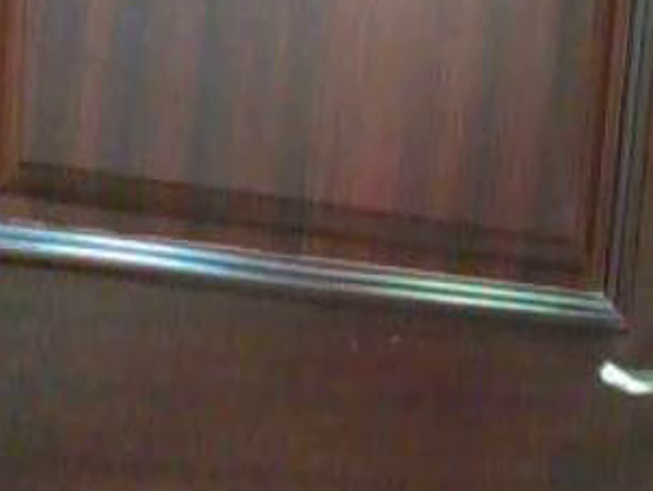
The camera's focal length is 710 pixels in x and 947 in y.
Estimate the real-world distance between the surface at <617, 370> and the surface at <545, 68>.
161 mm
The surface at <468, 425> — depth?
472 mm
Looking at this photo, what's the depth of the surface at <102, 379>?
479 mm
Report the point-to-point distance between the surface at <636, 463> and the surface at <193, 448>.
307 mm
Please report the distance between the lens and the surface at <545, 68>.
464 mm
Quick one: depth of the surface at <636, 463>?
469 mm
